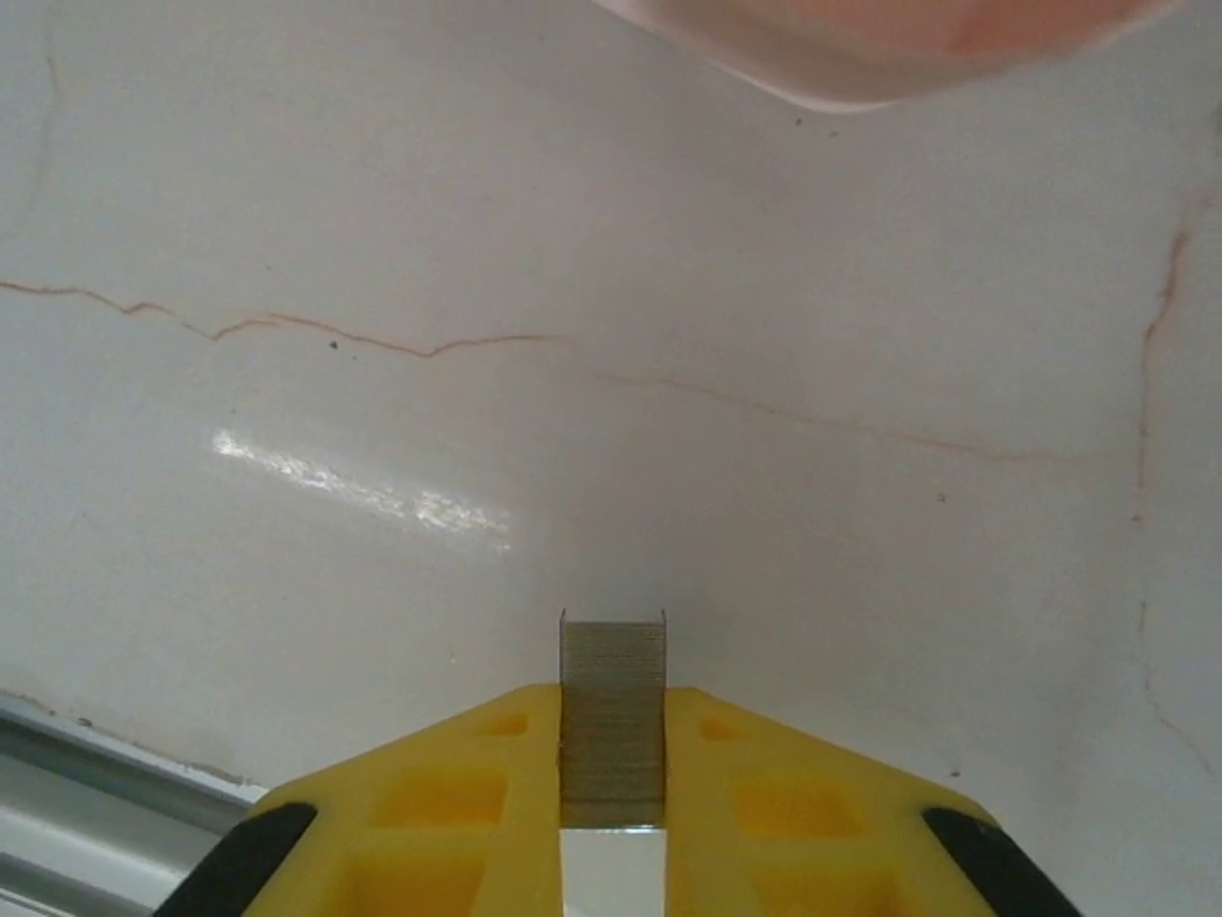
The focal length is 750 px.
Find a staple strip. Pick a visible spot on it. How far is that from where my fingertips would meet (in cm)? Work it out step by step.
Where the fingertips would meet: pixel (618, 727), depth: about 9.4 cm
Staple strip: pixel (611, 703), depth: about 9.0 cm
Forward = object depth - fingertip depth = 9.0 - 9.4 = -0.4 cm
Right of the fingertips: about -0.1 cm
Down from the fingertips: about -0.4 cm
Distance = sqrt(forward^2 + right^2 + down^2) = sqrt((-0.4)^2 + (-0.1)^2 + (-0.4)^2) = 0.6 cm
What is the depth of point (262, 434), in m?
0.108
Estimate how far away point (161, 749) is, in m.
0.123
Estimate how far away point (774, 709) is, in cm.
10.9
